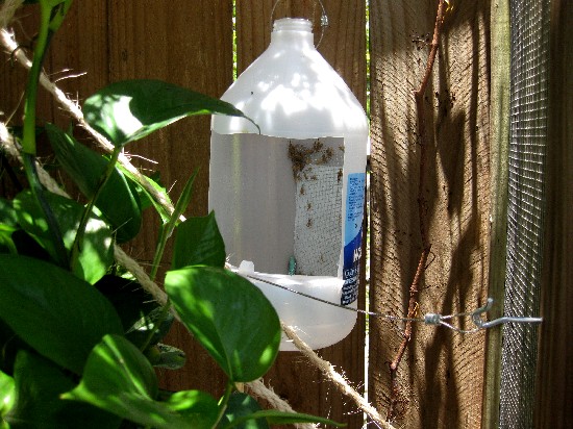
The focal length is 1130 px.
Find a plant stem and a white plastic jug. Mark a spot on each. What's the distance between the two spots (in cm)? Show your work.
Plant stem: at (92, 203), depth ≈ 74.1 cm
White plastic jug: at (294, 183), depth ≈ 113.0 cm
Difference across the image ≈ 13.7 cm
Depth difference = 113.0 - 74.1 = 38.9 cm
Straight-line distance = sqrt(difference across the image^2 + depth difference^2) = sqrt(13.7^2 + 38.9^2) = 41.2 cm
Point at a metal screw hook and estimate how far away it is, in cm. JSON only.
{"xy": [499, 320], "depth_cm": 93.1}
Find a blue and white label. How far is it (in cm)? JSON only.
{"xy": [352, 236], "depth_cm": 110.2}
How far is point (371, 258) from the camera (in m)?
1.281
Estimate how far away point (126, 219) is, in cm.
85.2
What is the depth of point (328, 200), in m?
1.111
